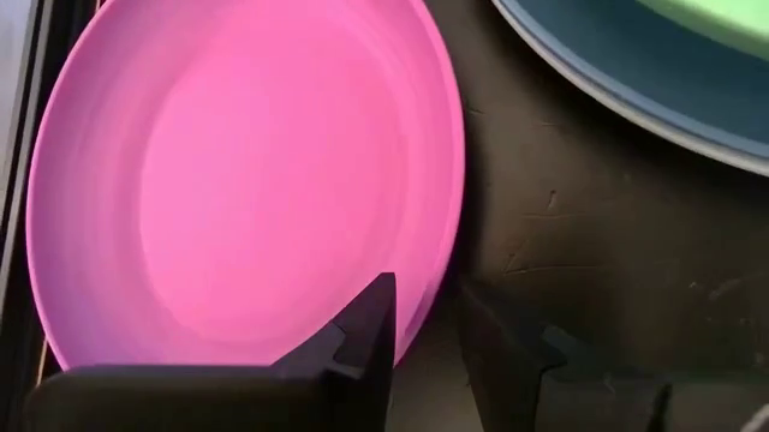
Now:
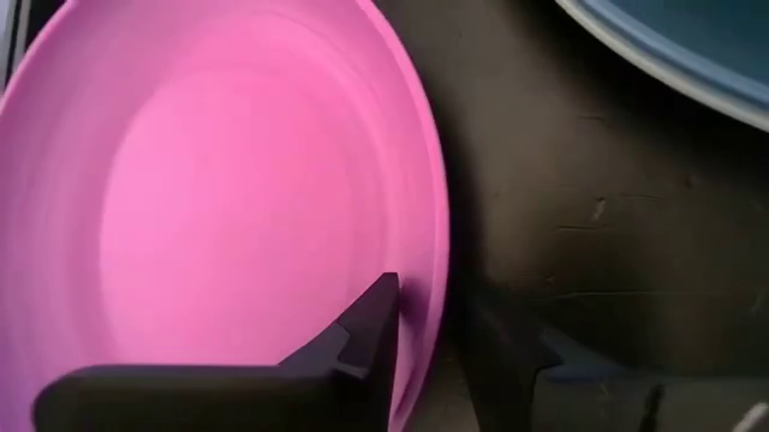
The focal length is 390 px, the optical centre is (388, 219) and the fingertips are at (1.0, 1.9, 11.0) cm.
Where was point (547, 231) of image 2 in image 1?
[514, 217]
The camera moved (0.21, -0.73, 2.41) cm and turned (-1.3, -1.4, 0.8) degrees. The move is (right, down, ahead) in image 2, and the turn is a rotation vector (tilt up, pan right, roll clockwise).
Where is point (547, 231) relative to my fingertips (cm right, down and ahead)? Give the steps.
Match in image 1: (514, 217)
Lens distortion: small
Corrected for the turn = (514, 217) rotated by (1.3, 1.4, -0.8) degrees = (525, 206)
Disparity in y = 206 - 231 = -25 px
Pixels from centre = 206 - 219 = -13 px
Depth = (focal length * move down - pixels from centre * move ahead) / disparity = (390 * (-0.73) - (-13) * 2.41) / (-25) = (-284.7 - (-31.33)) / (-25) = -253.37 / (-25) = 10.1 cm
Right of the camera = (x - centre x) * depth / focal length = (547 - 388) * 10.1 / 390 = 4.1 cm
Down from the camera = (y - centre y) * depth / focal length = (231 - 219) * 10.1 / 390 = 0.3 cm
Offset = (right, down, depth) - fingertips = (4.1, 0.3, 10.1) - (1.0, 1.9, 11.0) = (3.1, -1.6, -0.9) cm
Between the fingers? maybe
